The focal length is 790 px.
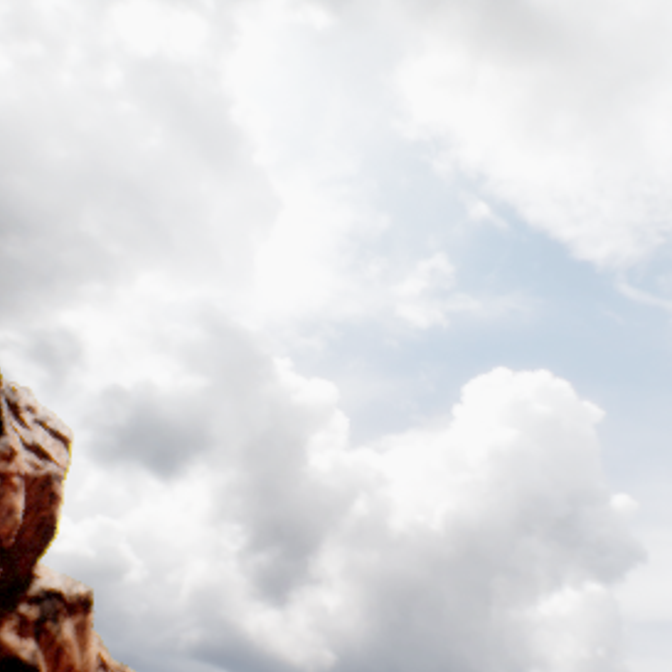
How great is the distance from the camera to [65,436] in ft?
54.9

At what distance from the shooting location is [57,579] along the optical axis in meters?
14.6

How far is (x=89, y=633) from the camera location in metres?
14.7

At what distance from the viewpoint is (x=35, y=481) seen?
14.0 meters

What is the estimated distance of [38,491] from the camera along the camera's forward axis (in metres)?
14.1
